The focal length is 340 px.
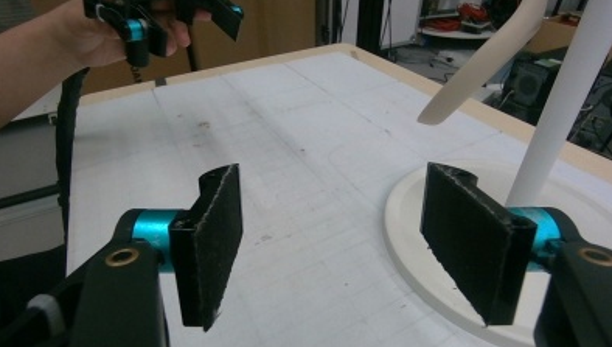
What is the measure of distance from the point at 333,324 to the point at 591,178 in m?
0.327

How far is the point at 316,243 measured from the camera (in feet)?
0.975

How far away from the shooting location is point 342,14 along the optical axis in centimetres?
150.8

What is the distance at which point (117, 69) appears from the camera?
1.810 metres

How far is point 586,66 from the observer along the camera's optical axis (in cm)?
20.2

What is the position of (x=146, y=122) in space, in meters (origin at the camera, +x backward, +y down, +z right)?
(-0.495, -0.076, -0.237)

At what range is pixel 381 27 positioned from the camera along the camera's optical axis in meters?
1.688

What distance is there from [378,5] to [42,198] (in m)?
1.733

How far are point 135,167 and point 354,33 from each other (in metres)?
1.629

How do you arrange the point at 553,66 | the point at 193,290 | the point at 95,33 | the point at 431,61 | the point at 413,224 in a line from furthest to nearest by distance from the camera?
1. the point at 431,61
2. the point at 553,66
3. the point at 95,33
4. the point at 413,224
5. the point at 193,290

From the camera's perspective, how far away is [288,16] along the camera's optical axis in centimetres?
223.4

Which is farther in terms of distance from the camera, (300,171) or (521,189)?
(300,171)

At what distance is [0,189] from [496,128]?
1.925 meters

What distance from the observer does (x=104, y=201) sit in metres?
0.349

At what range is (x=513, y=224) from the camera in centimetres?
6.7

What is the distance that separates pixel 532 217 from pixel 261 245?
24.5 centimetres

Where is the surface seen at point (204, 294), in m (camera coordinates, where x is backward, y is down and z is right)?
(-0.071, 0.026, -0.022)

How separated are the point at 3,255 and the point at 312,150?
4.366ft

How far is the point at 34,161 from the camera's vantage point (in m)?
1.661

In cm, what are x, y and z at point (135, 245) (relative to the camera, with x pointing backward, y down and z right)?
(-6.5, 1.4, -3.3)

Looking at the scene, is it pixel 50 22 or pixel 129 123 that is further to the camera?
pixel 129 123

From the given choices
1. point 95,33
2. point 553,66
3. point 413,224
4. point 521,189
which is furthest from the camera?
point 553,66
